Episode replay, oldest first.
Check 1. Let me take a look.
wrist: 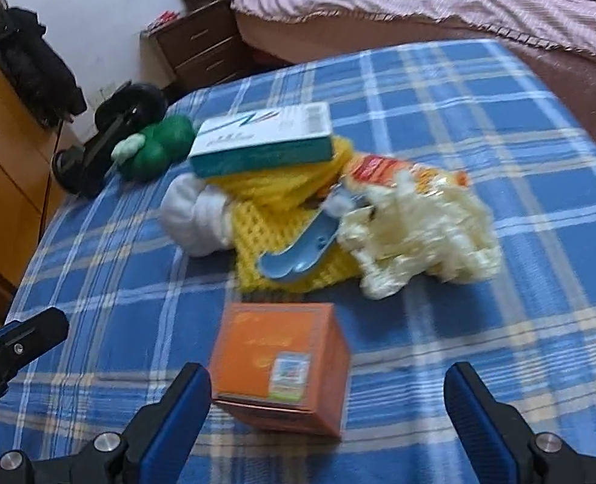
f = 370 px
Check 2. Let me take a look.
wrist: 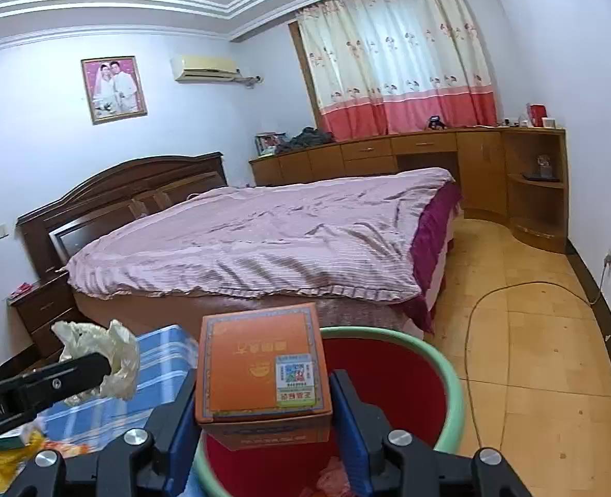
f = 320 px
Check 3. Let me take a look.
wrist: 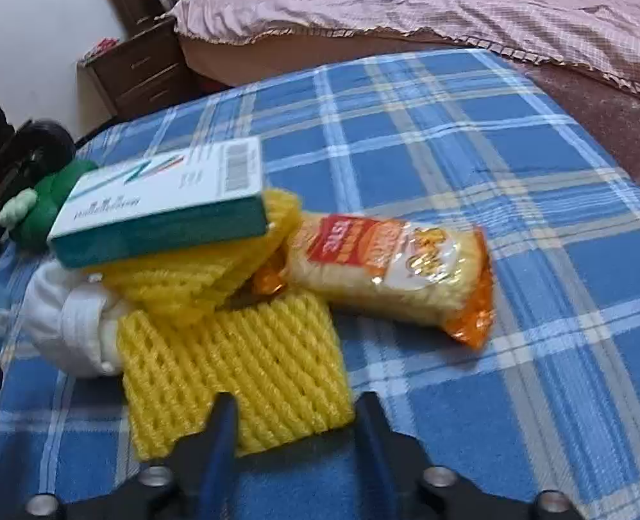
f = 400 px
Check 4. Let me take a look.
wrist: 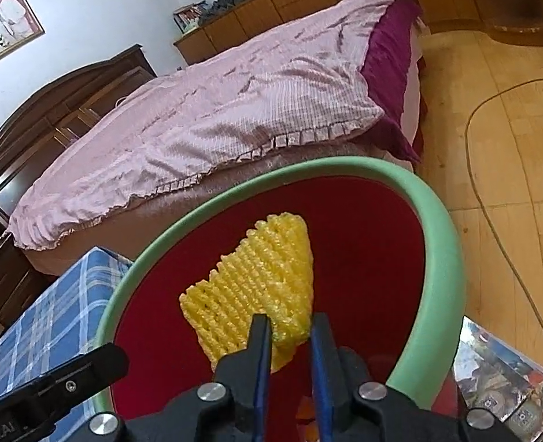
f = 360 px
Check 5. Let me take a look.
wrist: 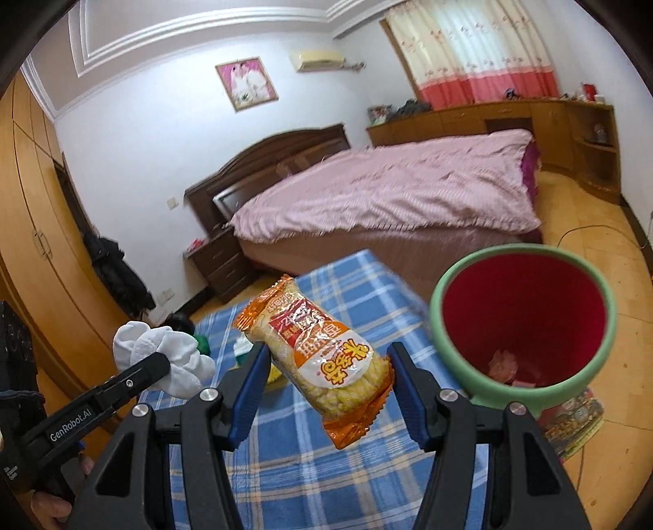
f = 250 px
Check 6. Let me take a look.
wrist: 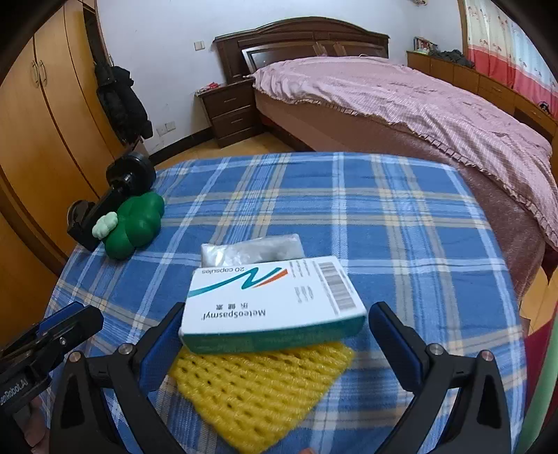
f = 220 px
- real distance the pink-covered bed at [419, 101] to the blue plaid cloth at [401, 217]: 78 centimetres
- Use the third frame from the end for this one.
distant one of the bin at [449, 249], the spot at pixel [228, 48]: the spot at pixel [228, 48]
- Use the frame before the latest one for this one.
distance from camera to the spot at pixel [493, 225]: 55 centimetres
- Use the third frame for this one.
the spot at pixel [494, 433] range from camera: 11 centimetres
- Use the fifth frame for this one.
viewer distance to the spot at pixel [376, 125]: 294 centimetres
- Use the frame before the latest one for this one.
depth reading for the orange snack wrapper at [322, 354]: 11 centimetres
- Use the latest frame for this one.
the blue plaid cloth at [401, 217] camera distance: 17 centimetres
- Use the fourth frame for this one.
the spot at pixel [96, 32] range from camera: 247 centimetres
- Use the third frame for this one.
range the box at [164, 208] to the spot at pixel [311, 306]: 6 centimetres
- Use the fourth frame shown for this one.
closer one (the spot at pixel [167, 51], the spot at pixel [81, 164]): the spot at pixel [81, 164]
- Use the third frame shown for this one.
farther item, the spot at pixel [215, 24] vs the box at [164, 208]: the spot at pixel [215, 24]
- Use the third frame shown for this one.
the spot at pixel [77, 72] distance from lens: 156 centimetres
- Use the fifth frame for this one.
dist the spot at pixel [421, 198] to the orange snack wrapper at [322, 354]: 79 centimetres
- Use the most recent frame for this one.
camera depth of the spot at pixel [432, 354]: 6 centimetres
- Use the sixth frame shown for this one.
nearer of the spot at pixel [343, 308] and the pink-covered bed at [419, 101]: the spot at pixel [343, 308]
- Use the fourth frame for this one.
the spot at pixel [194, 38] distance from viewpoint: 310 centimetres
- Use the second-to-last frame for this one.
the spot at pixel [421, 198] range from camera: 76 centimetres
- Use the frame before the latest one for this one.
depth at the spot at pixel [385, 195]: 94 centimetres
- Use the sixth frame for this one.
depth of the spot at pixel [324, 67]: 119 centimetres
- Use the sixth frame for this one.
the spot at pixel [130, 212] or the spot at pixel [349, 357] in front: the spot at pixel [349, 357]
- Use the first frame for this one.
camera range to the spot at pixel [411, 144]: 27 centimetres
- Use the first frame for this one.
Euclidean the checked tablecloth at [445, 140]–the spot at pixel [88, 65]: 211 centimetres
